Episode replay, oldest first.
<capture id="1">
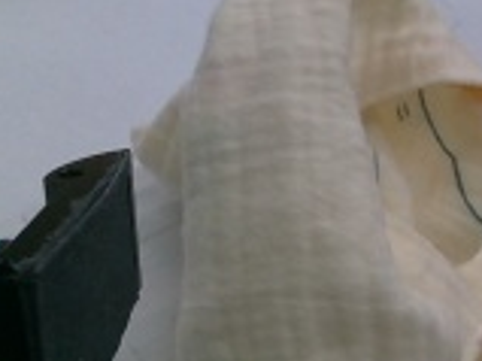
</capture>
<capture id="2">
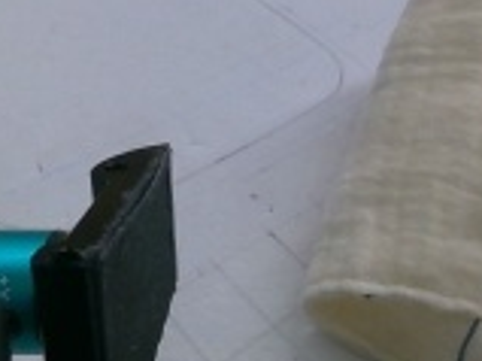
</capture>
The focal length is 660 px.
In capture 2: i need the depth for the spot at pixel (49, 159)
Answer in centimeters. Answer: 21.0cm
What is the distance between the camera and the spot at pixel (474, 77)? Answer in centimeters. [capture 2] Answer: 17.3cm
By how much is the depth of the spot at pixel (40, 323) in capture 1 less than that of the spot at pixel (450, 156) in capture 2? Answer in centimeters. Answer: 9.4cm
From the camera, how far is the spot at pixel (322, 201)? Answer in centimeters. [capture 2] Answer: 20.6cm
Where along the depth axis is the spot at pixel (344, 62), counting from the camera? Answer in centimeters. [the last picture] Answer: 26.0cm
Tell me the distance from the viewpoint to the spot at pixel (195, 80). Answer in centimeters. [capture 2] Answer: 24.4cm
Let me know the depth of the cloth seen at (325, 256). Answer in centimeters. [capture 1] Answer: 13.4cm
